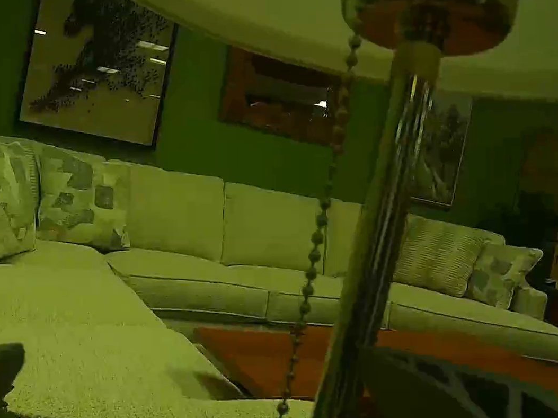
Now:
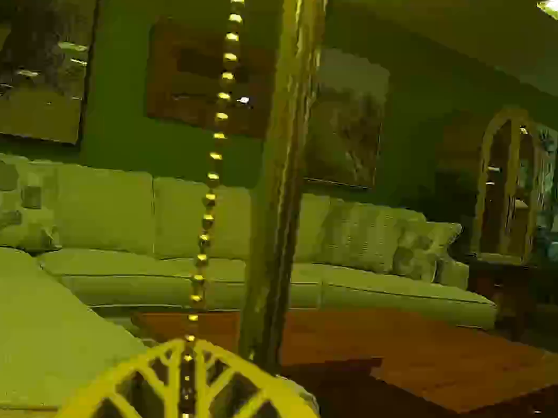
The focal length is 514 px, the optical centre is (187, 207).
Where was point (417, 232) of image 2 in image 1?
[495, 256]
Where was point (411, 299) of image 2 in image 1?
[483, 326]
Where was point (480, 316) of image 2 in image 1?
[555, 348]
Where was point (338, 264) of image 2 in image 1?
[410, 283]
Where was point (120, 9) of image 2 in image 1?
hidden
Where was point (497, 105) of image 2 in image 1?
out of view
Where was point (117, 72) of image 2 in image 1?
[195, 75]
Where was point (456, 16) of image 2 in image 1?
hidden
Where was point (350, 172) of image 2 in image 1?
[428, 188]
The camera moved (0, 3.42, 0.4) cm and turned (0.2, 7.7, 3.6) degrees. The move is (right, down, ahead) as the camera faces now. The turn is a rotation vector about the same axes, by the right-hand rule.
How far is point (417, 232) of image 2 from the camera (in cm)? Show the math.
Match in image 1: (495, 256)
Lens distortion: too large to triangulate
Depth by eye ≈ 286.0 cm
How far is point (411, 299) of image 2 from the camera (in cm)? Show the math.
Match in image 1: (483, 326)
Lens distortion: too large to triangulate
Depth by eye ≈ 238.0 cm
